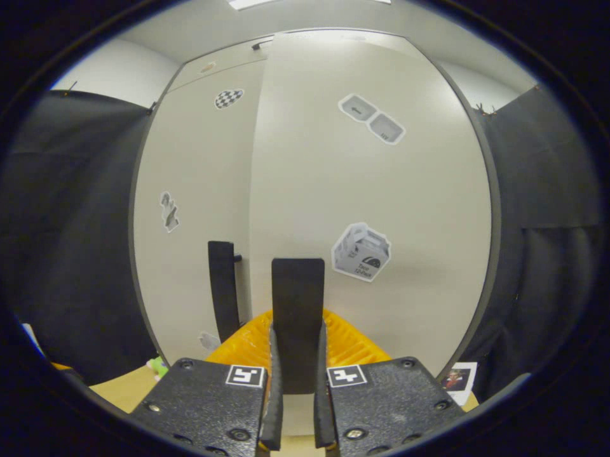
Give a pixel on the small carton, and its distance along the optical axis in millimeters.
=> (361, 252), 148 mm
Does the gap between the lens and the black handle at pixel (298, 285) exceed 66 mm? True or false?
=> true
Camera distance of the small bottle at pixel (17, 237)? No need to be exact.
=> There isn't a small bottle in this view.
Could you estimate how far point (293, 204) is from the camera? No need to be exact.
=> 152 mm
